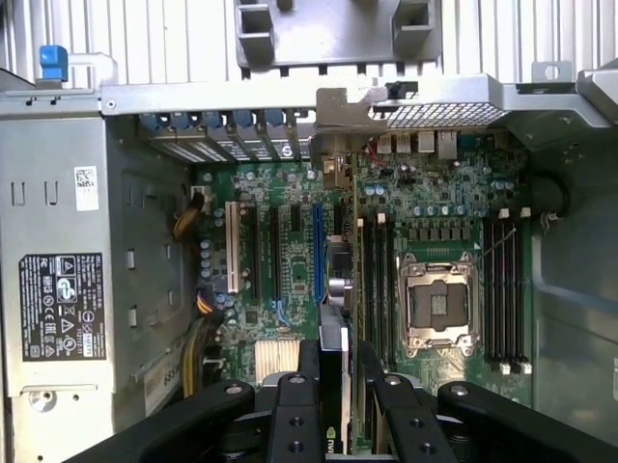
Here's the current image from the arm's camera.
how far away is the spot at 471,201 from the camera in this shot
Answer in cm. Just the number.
36.5

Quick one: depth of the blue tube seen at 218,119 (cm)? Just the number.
No blue tube in view.

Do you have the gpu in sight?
Yes.

